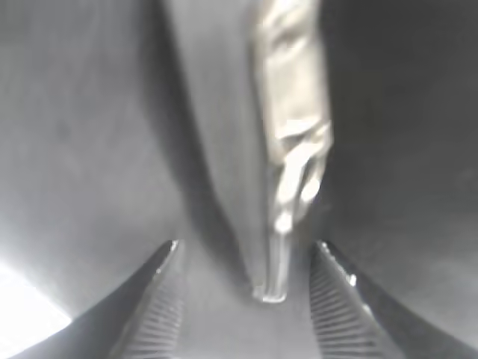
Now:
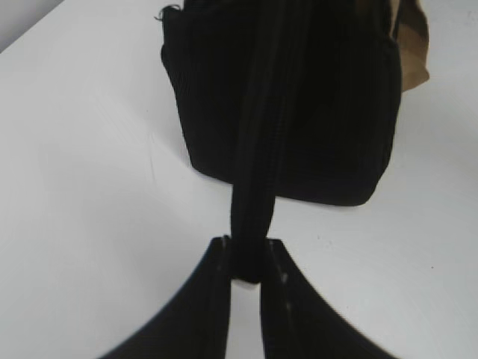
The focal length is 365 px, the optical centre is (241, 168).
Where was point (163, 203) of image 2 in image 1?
out of view
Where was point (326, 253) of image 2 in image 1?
out of view
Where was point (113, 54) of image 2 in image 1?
out of view
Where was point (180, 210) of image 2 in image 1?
out of view
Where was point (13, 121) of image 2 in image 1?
out of view
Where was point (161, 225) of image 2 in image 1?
out of view
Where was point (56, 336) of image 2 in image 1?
out of view
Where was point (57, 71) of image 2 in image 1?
out of view
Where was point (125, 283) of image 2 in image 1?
out of view
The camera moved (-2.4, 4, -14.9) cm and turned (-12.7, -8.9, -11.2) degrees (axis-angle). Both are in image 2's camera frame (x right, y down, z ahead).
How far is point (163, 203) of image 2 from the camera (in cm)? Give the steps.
In image 1: out of view, so can't triangulate
Estimated depth ~ 32.9 cm
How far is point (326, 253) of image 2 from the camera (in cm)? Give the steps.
In image 1: out of view, so can't triangulate
Estimated depth ~ 29.3 cm
